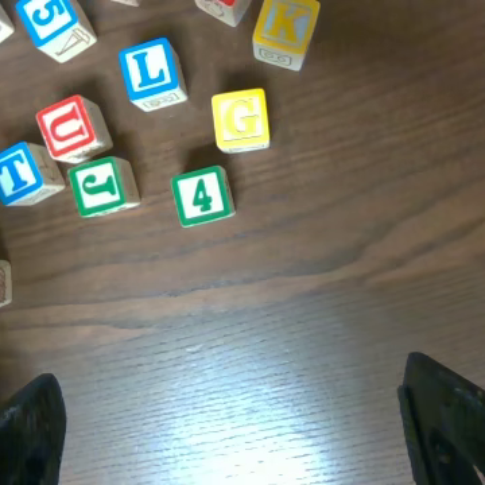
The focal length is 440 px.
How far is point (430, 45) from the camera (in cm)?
26.0
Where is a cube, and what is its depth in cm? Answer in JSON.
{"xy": [150, 59], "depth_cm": 24.9}
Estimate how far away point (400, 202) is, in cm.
26.9
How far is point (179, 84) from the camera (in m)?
0.251
